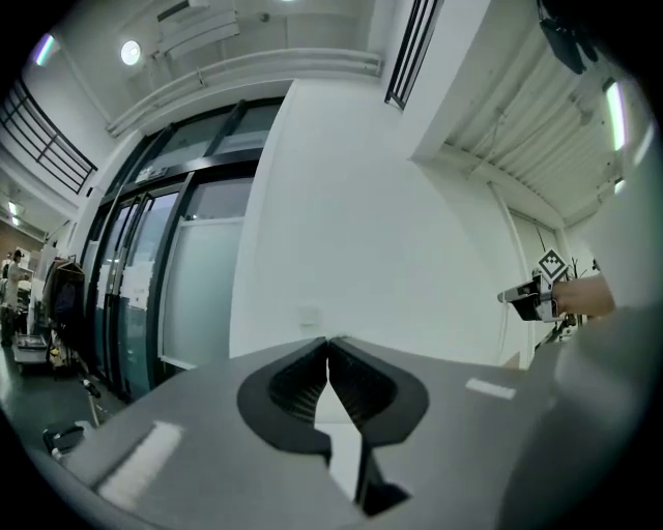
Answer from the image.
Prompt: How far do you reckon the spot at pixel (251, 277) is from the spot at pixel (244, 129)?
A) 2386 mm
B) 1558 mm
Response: A

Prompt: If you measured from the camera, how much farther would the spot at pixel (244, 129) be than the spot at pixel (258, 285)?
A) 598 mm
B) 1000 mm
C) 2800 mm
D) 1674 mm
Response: B

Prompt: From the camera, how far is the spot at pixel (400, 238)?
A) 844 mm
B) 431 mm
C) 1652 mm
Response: A

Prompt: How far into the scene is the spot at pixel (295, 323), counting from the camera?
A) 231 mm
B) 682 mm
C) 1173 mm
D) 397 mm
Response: B

